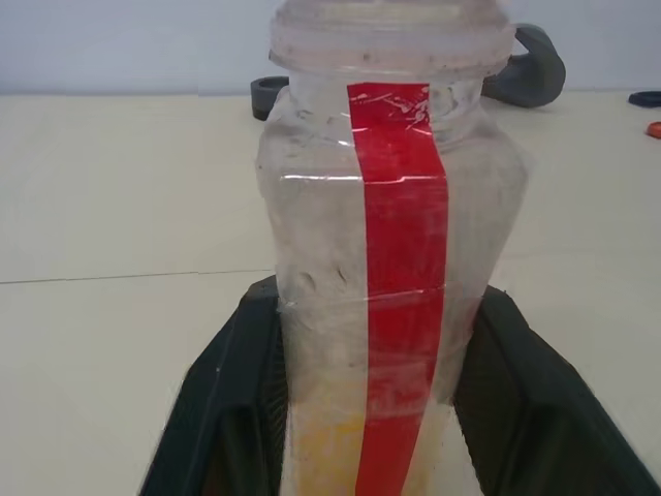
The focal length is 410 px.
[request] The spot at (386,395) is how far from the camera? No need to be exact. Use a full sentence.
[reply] In camera coordinates, the spot at (386,395) has a depth of 0.07 metres.
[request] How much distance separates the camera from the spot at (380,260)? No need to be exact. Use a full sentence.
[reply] The spot at (380,260) lies at roughly 0.06 metres from the camera.
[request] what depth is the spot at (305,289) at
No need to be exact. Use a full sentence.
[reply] The image puts the spot at (305,289) at a depth of 0.07 metres.
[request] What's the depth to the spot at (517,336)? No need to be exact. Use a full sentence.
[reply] The distance between the lens and the spot at (517,336) is 0.07 metres.
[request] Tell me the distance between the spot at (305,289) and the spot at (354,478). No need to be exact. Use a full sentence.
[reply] As the crow flies, the spot at (305,289) to the spot at (354,478) is 0.04 metres.
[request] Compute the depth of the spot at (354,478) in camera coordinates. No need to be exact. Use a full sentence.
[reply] In this image, the depth of the spot at (354,478) is roughly 0.08 metres.
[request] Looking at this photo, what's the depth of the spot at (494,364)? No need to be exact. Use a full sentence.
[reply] The image puts the spot at (494,364) at a depth of 0.06 metres.
